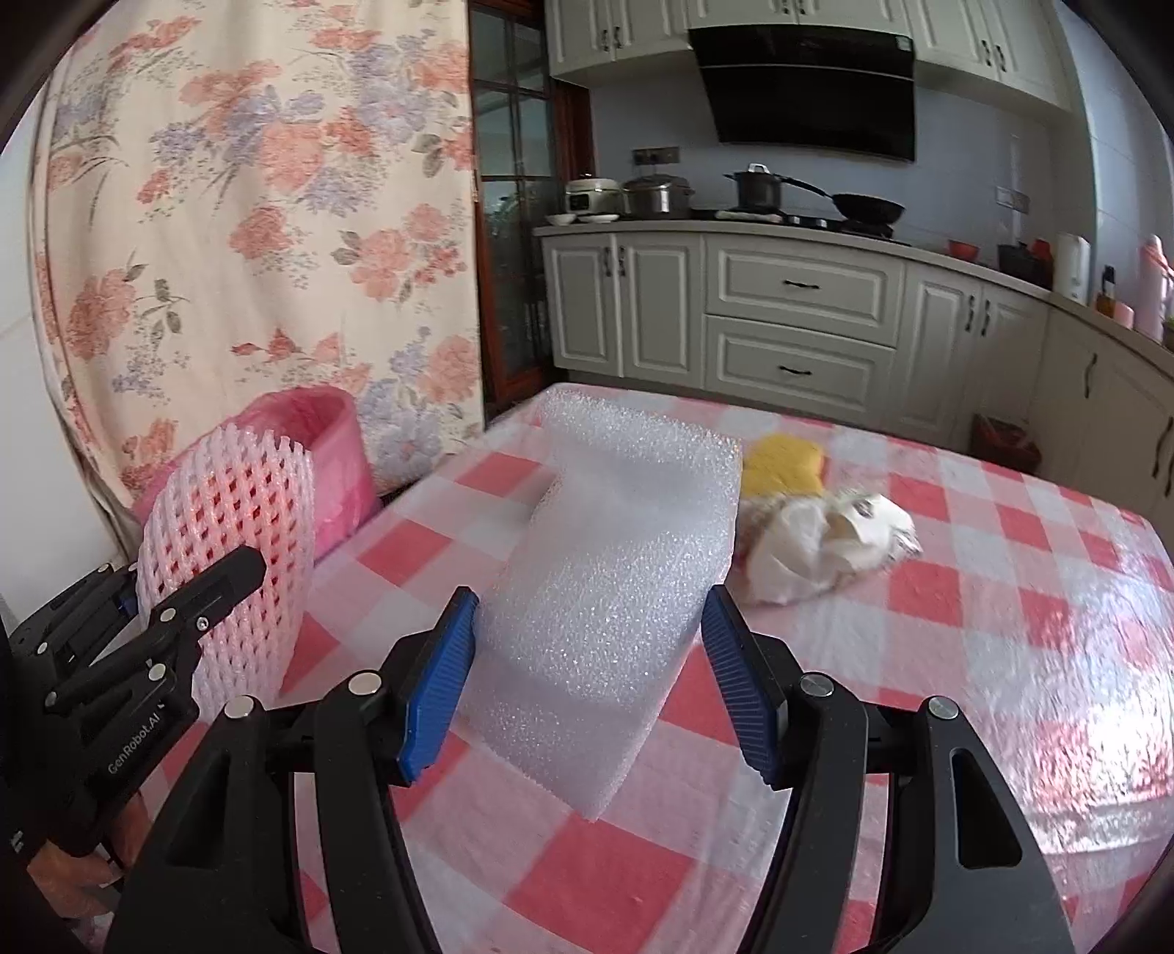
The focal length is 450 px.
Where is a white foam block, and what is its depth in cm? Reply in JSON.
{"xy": [588, 621], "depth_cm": 10.2}
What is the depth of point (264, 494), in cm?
14.5
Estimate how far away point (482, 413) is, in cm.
80.4
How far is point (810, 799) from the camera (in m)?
0.04
